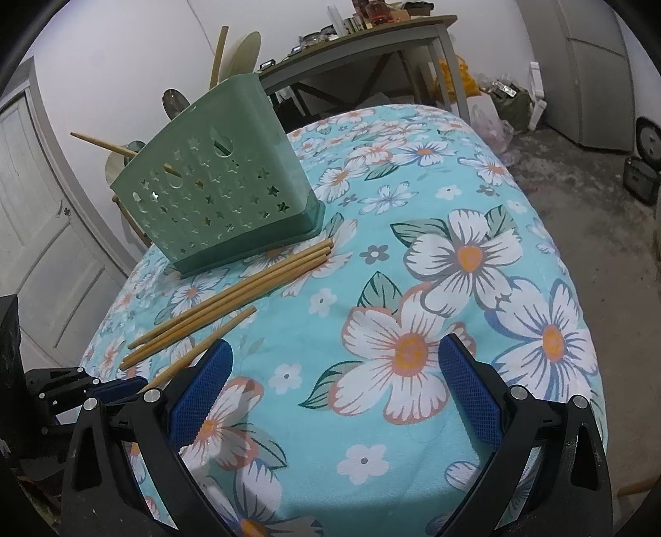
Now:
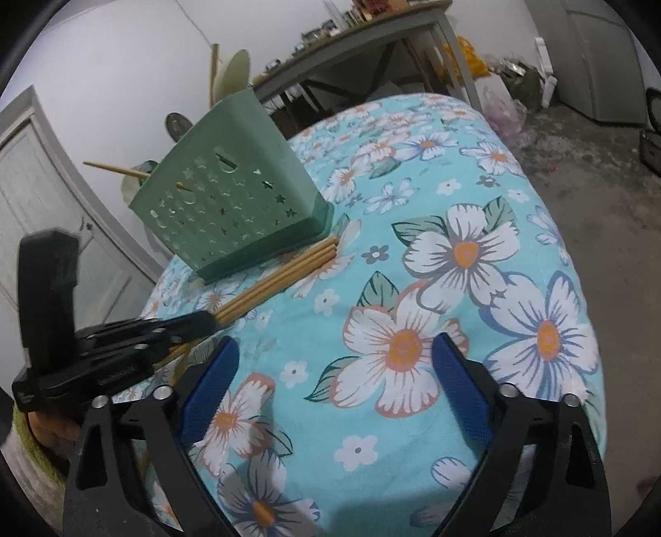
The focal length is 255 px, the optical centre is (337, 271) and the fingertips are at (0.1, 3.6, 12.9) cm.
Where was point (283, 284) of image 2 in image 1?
[275, 282]
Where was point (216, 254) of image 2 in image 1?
[197, 246]
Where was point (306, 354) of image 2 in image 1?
[300, 357]
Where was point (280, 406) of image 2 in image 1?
[270, 413]
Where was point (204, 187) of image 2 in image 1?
[193, 171]
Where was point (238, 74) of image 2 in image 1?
[248, 56]
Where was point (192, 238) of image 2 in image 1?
[173, 226]
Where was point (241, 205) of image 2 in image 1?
[230, 194]
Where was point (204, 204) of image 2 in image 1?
[190, 190]
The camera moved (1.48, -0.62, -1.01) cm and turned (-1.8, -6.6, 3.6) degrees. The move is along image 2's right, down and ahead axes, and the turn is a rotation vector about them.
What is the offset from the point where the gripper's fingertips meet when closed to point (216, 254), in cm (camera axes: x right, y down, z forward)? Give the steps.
Match in image 1: (197, 246)
Lens distortion: too large to triangulate
Estimated depth ≈ 24.8 cm
Right of the camera ≈ -12.9 cm
Down from the camera ≈ -1.8 cm
Offset = (right, down, depth) - fingertips = (-12.9, -1.8, 24.8) - (0.1, 3.6, 12.9) = (-13.0, -5.4, 11.9) cm
If I closed now, would that point be between the fingertips? no
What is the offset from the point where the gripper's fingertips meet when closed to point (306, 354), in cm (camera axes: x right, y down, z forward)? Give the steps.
Match in image 1: (300, 357)
Lens distortion: small
Corrected for the turn = (300, 357) rotated by (1.8, 6.6, -3.6) degrees = (335, 349)
Shift in x = 335 - 306 = 29 px
Pixels from centre = 335 - 337 = -2 px
Depth = (focal length · move right - pixels from centre · move ahead) / shift = (255 · 1.48 - (-2) · (-1.01)) / 29 = (377.4 - 2.02) / 29 = 375.38 / 29 = 12.9 cm
Right of the camera ≈ -1.6 cm
Down from the camera ≈ 4.4 cm
Offset = (right, down, depth) - fingertips = (-1.6, 4.4, 12.9) - (0.1, 3.6, 12.9) = (-1.7, 0.8, 0.0) cm
If I closed now, would that point be between the fingertips? yes
